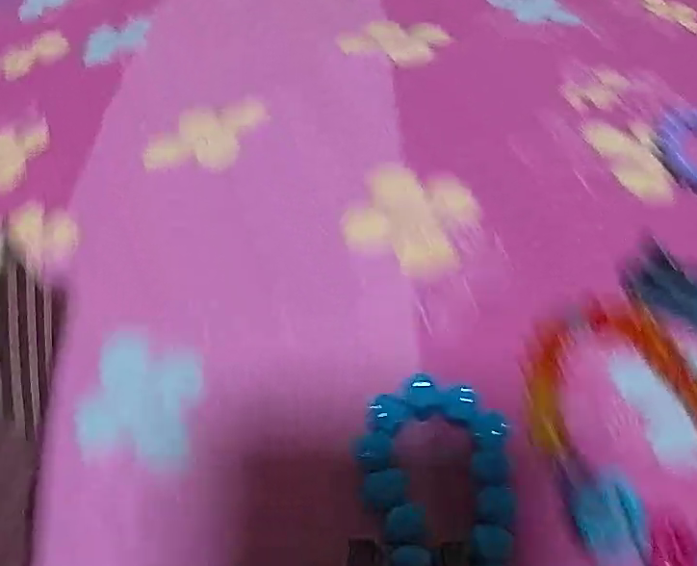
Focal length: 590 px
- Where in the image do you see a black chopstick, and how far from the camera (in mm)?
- I don't see any black chopstick in this image.
- Could you estimate how far the pink bedspread near (x=267, y=33) is from the camera? I need it in mm.
- ~253 mm.
